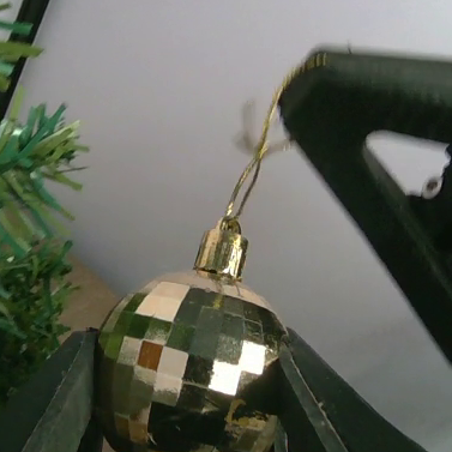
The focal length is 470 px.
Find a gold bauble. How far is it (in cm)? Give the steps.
Location: (188, 349)
Endpoints: (99, 341), (278, 348)
Size in the image = sqrt((278 - 99)^2 + (348 - 341)^2) = 179 px
True size: about 3.1 cm
Distance from the camera = focal length * true size / size in the image = 470 * 3.1 / 179 = 8.1 cm
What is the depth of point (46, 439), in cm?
5.6
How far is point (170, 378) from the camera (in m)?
0.07
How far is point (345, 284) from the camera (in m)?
0.63
